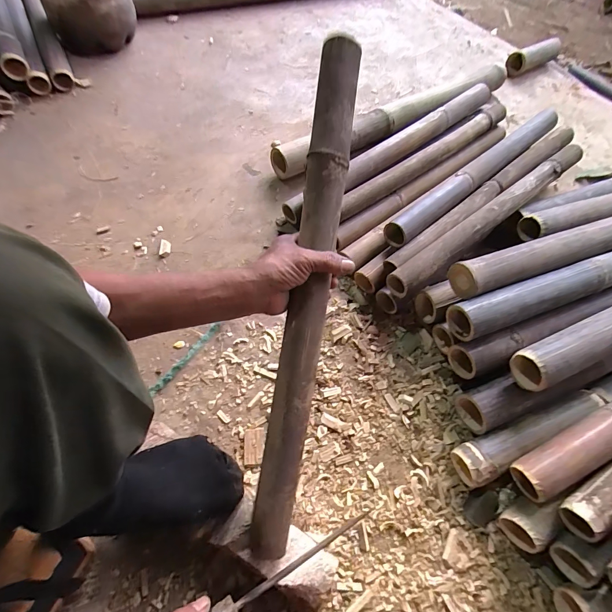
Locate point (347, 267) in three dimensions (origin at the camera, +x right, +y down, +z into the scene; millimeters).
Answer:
(51, -48, 427)

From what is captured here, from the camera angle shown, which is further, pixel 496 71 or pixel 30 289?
pixel 496 71

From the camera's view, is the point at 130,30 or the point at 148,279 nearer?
the point at 148,279

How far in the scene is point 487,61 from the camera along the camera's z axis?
1.260 metres

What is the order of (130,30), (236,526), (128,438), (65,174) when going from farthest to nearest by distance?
(130,30), (65,174), (236,526), (128,438)

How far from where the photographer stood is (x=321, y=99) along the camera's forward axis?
0.439 m

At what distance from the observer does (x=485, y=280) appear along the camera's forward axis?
0.555 m

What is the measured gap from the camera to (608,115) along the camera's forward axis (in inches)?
43.91

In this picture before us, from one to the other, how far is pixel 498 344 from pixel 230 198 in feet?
2.099

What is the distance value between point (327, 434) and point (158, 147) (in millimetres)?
802

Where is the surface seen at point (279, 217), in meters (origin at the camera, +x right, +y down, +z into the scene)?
(-0.061, -0.204, 0.793)

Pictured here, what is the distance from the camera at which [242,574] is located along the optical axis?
47.6 cm

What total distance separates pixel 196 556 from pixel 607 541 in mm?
553

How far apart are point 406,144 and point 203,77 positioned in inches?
25.51

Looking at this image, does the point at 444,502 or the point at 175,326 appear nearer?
the point at 175,326

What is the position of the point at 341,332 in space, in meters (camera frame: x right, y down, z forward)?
(0.068, 0.050, 0.665)

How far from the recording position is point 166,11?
115.4 cm

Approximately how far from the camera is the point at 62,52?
916 millimetres

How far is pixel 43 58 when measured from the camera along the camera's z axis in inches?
35.94

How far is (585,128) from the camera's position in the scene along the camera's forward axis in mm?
1069

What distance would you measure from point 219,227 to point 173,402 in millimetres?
380

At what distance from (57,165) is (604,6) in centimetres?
276.8

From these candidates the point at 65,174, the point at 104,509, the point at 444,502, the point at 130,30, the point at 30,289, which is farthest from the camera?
the point at 130,30
